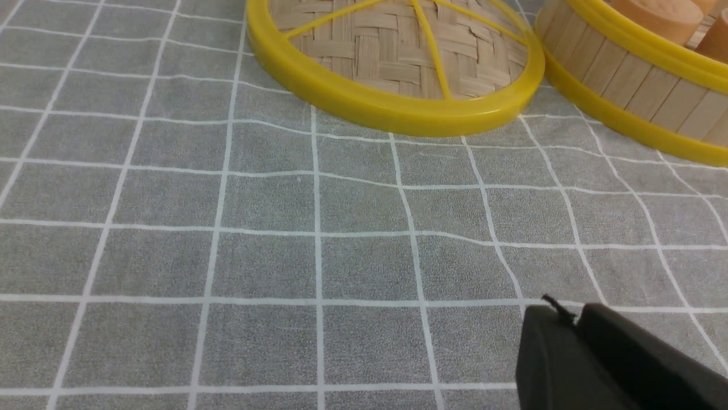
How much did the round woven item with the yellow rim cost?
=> Can't tell from the photo.
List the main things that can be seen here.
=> Checked cloth, round woven piece, container with tan and brown items, dark gripper part
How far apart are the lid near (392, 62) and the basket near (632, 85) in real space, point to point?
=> 16.8 cm.
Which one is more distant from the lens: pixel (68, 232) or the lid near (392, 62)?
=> The lid near (392, 62).
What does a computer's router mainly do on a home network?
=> It passes data between the devices on the home network and the internet.
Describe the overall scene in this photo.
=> A grey cloth with a white grid pattern covers the surface. Near the top are a round woven piece with a yellow rim and, to its right, a yellow-banded container holding tan and brown items. A dark gripper part pokes in at the lower right.
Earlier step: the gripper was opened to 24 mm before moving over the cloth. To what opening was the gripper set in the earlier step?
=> The gripper was opened to 24 mm.
